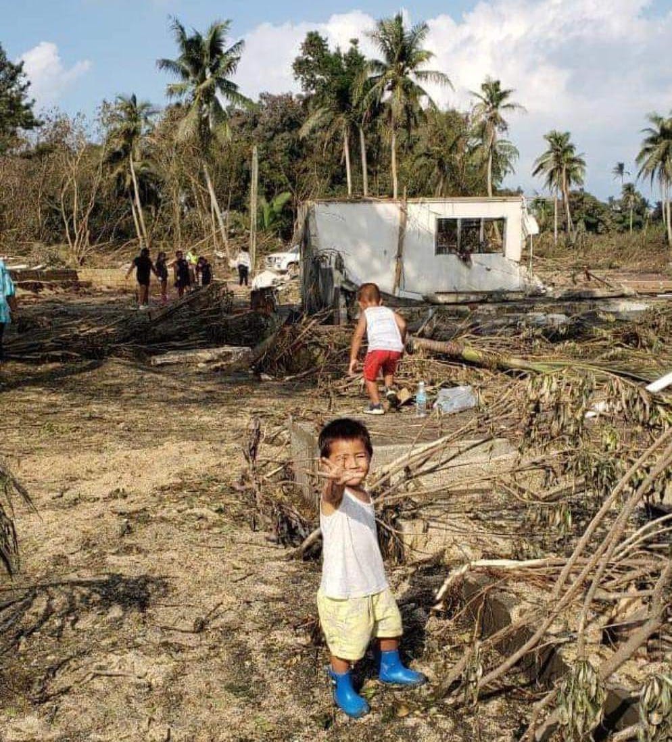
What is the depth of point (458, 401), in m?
7.035
